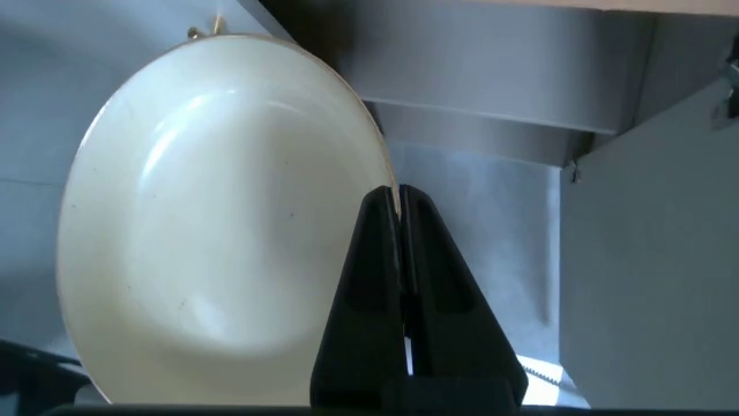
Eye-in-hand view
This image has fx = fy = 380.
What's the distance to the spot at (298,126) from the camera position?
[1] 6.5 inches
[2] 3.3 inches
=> [1]
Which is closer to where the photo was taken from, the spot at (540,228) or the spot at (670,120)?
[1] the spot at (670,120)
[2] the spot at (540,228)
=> [1]
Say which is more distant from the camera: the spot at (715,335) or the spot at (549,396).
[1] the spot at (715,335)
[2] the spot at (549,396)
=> [2]
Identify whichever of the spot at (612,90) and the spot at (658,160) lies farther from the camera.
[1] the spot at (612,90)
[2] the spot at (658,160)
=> [1]
